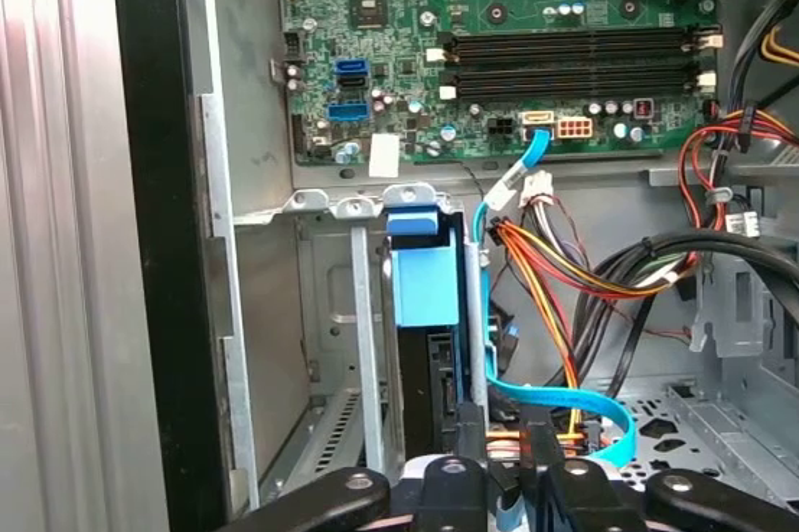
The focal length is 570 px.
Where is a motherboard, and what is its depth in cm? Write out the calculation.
Position in the image: (459, 22)
Endpoints: (283, 16), (716, 5)
Apparent span = sqrt((716 - 283)^2 + (16 - 5)^2) = 433 px
Physical span: about 24.6 cm
Distance from the camera = focal length * physical span / apparent span = 570 * 24.6 / 433 = 32.4 cm
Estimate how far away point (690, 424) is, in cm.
31.0
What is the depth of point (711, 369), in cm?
35.1
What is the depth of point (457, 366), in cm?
20.0
